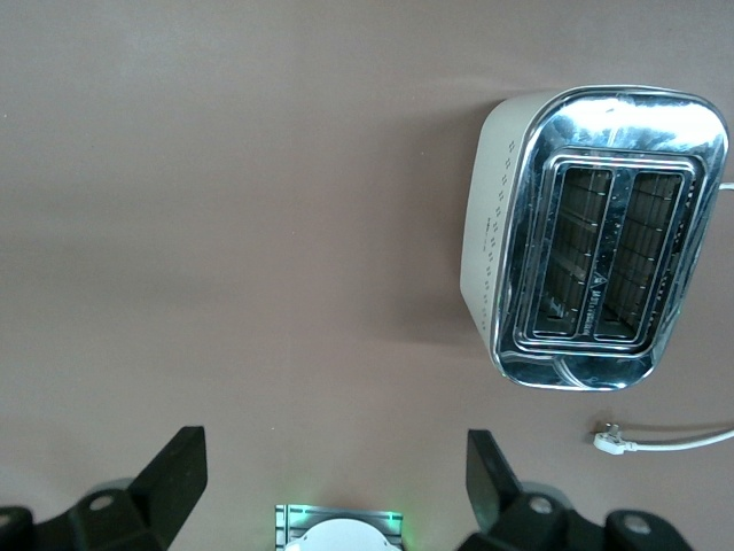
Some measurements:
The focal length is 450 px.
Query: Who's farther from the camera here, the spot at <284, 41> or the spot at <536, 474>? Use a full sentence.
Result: Of the spot at <284, 41> and the spot at <536, 474>, the one with the larger depth is the spot at <536, 474>.
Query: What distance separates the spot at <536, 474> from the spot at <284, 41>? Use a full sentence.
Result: Between the spot at <536, 474> and the spot at <284, 41>, the distance is 25.8in.
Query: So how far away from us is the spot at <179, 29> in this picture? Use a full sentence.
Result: The depth of the spot at <179, 29> is 17.9in.
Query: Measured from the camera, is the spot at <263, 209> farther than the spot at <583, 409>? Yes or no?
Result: no
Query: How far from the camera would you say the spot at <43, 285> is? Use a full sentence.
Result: The spot at <43, 285> is at a depth of 21.8in.
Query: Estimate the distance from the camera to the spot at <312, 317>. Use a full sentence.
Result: The scene depth at the spot at <312, 317> is 22.2in.
